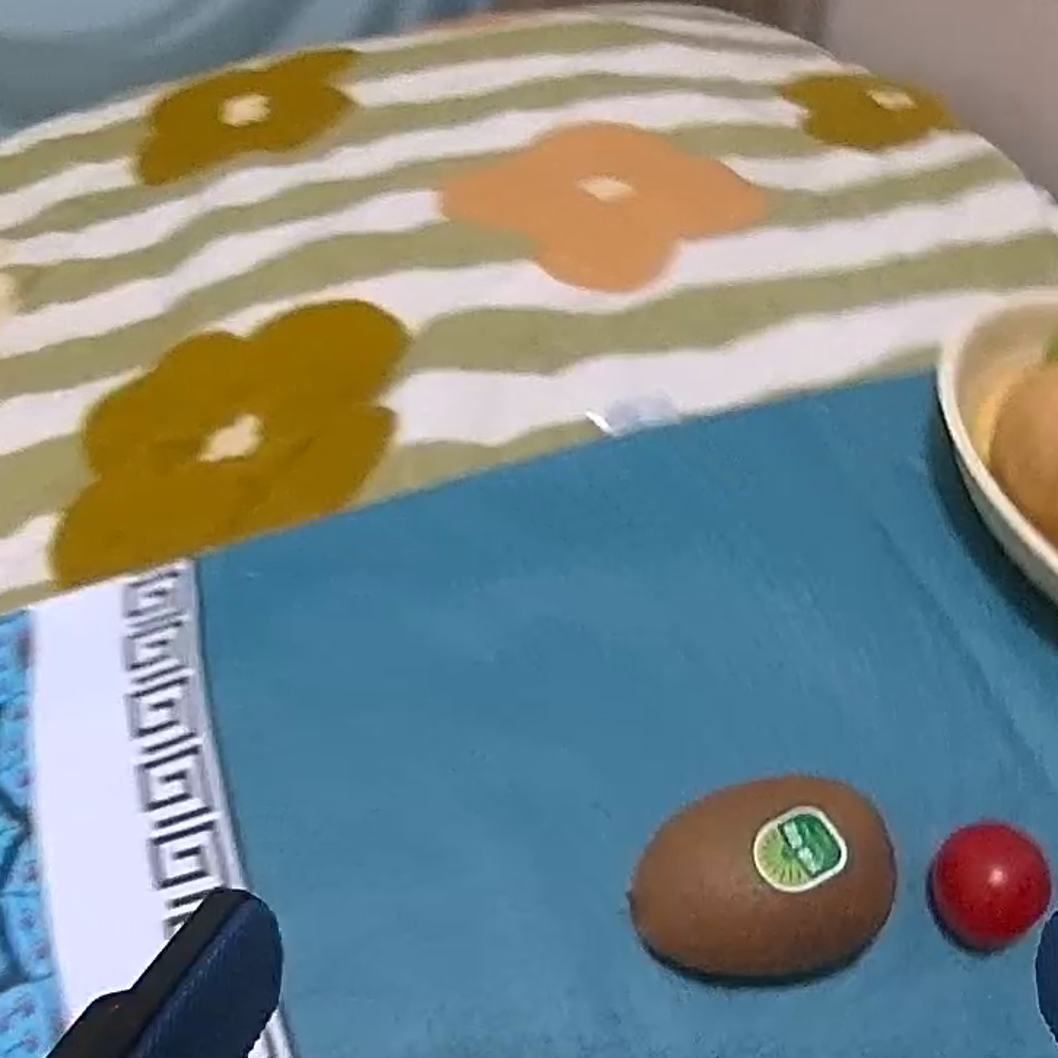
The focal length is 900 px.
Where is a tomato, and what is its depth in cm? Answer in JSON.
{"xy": [990, 879], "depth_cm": 21.1}
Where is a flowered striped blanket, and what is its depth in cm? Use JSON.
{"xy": [301, 285], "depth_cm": 63.0}
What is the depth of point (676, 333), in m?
0.651
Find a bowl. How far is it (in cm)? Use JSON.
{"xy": [981, 358], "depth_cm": 33.1}
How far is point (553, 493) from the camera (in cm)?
30.4
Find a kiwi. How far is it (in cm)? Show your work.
Position in the image: (771, 879)
Edge pixels: (632, 877), (895, 877)
Apparent span = 895 - 632 = 263 px
Physical span ≈ 6.2 cm
Depth = focal length · physical span / apparent span = 900 · 6.2 / 263 = 21.2 cm
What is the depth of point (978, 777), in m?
0.254
